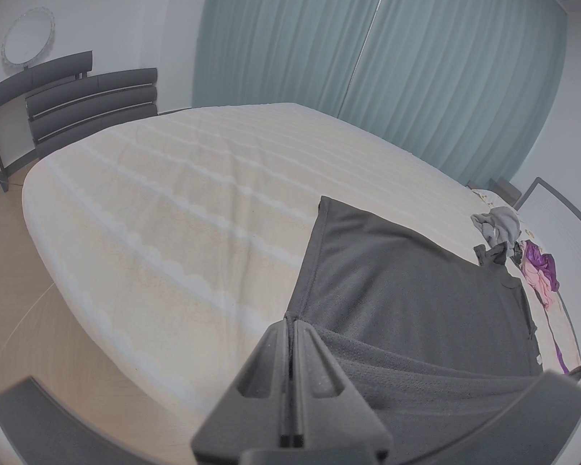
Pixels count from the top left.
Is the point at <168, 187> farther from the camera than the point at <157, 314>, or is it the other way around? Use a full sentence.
In terms of distance to the camera, between the point at <168, 187> and the point at <157, 314> the larger belongs to the point at <168, 187>.
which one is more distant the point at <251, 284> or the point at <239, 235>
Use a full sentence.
Of the point at <251, 284> and the point at <239, 235>, the more remote from the camera is the point at <239, 235>.
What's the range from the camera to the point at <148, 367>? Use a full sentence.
The range from the camera to the point at <148, 367> is 98 mm.
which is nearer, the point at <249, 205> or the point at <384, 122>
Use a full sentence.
Looking at the point at <249, 205> and the point at <384, 122>, the camera sits closer to the point at <249, 205>.
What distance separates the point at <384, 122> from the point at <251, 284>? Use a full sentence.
A string stretched from the point at <384, 122> to the point at <251, 284> would measure 1656 mm.
